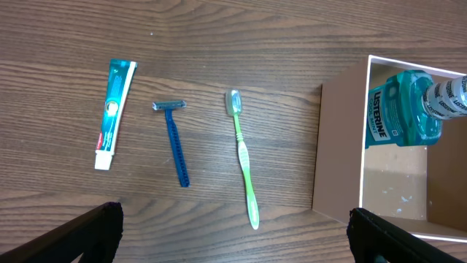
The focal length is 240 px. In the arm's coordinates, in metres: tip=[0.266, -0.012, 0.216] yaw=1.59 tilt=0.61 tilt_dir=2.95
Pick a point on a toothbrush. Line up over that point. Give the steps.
Toothbrush: pixel (232, 95)
Going straight down, the gripper lands at: (208, 180)
Error right in the image ≈ 0.027 m
Error up in the image ≈ 0.111 m
Image right, in the arm's axes = (cos(yaw), sin(yaw)) = (cos(1.59), sin(1.59)) = (-0.019, 1.000)
Image up, in the arm's axes = (-sin(yaw), cos(yaw)) = (-1.000, -0.019)
Move = error right * image right + error up * image up = 0.027 * (-0.019, 1.000) + 0.111 * (-1.000, -0.019) = (-0.112, 0.025) m
Goal = tip + move = (0.266, -0.012) + (-0.112, 0.025) = (0.154, 0.013) m
Distance to move = sqrt((-0.112)^2 + 0.025^2) = 0.115 m
Lined up already (within 0.02 m)? 0.115 >= 0.02, so no
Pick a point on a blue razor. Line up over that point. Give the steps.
Blue razor: pixel (166, 106)
Going straight down, the gripper lands at: (208, 180)
Error right in the image ≈ -0.057 m
Error up in the image ≈ 0.094 m
Image right, in the arm's axes = (cos(yaw), sin(yaw)) = (cos(1.59), sin(1.59)) = (-0.019, 1.000)
Image up, in the arm's axes = (-sin(yaw), cos(yaw)) = (-1.000, -0.019)
Move = error right * image right + error up * image up = -0.057 * (-0.019, 1.000) + 0.094 * (-1.000, -0.019) = (-0.093, -0.059) m
Goal = tip + move = (0.266, -0.012) + (-0.093, -0.059) = (0.173, -0.071) m
Distance to move = sqrt((-0.093)^2 + (-0.059)^2) = 0.110 m
Lined up already (within 0.02 m)? 0.110 >= 0.02, so no
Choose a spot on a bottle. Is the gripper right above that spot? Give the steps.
Bottle: pixel (412, 103)
Going straight down, the gripper lands at: (208, 180)
Error right in the image ≈ 0.191 m
Error up in the image ≈ 0.082 m
Image right, in the arm's axes = (cos(yaw), sin(yaw)) = (cos(1.59), sin(1.59)) = (-0.019, 1.000)
Image up, in the arm's axes = (-sin(yaw), cos(yaw)) = (-1.000, -0.019)
Move = error right * image right + error up * image up = 0.191 * (-0.019, 1.000) + 0.082 * (-1.000, -0.019) = (-0.086, 0.189) m
Goal = tip + move = (0.266, -0.012) + (-0.086, 0.189) = (0.180, 0.177) m
Distance to move = sqrt((-0.086)^2 + 0.189^2) = 0.208 m
Lined up (within 0.02 m)? 0.208 >= 0.02, so no
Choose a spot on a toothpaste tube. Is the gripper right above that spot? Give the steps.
Toothpaste tube: pixel (122, 66)
Going straight down, the gripper lands at: (208, 180)
Error right in the image ≈ -0.117 m
Error up in the image ≈ 0.146 m
Image right, in the arm's axes = (cos(yaw), sin(yaw)) = (cos(1.59), sin(1.59)) = (-0.019, 1.000)
Image up, in the arm's axes = (-sin(yaw), cos(yaw)) = (-1.000, -0.019)
Move = error right * image right + error up * image up = -0.117 * (-0.019, 1.000) + 0.146 * (-1.000, -0.019) = (-0.144, -0.120) m
Goal = tip + move = (0.266, -0.012) + (-0.144, -0.120) = (0.122, -0.132) m
Distance to move = sqrt((-0.144)^2 + (-0.120)^2) = 0.187 m
Lined up (within 0.02 m)? 0.187 >= 0.02, so no
